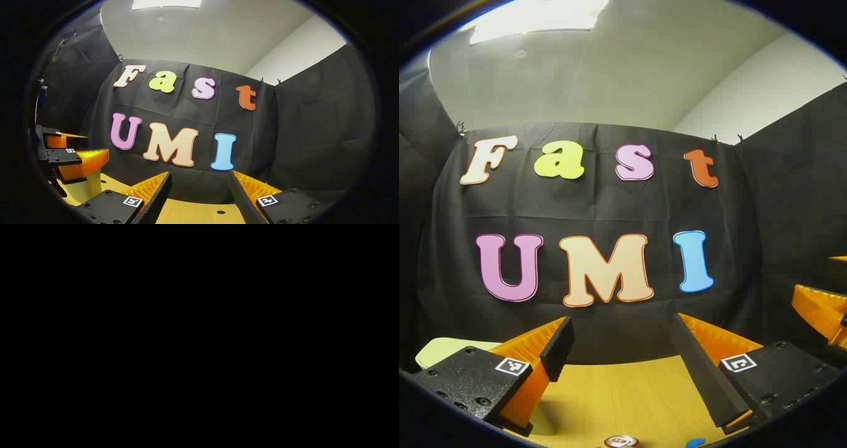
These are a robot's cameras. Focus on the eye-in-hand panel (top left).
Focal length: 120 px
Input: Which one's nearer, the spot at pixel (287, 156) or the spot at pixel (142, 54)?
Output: I'd say the spot at pixel (287, 156).
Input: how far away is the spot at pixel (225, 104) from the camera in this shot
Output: About 98.3 centimetres from the camera.
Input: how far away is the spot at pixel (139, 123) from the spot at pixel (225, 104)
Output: roughly 72.7 centimetres
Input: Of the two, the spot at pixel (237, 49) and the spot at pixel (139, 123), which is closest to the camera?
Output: the spot at pixel (139, 123)
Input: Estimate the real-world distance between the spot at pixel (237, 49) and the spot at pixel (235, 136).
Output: ~253.3 centimetres
